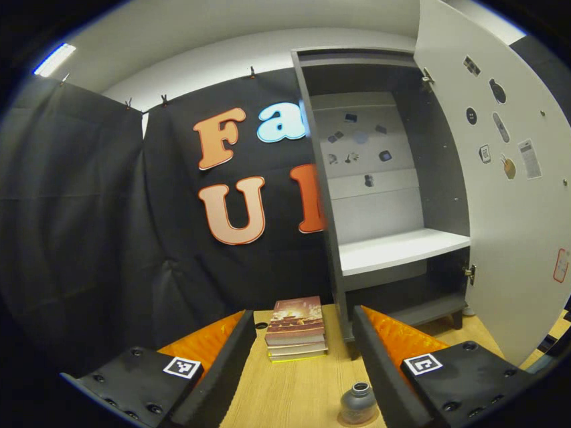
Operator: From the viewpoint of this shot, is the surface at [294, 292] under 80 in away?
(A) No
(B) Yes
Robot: B
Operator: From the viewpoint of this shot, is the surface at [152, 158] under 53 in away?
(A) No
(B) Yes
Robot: B
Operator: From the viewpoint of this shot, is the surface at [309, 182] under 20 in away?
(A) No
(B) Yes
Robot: A
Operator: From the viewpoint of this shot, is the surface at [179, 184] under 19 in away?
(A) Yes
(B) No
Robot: B
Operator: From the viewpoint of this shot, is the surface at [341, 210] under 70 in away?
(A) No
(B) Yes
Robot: B
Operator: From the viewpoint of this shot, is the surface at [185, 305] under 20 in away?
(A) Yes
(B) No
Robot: B
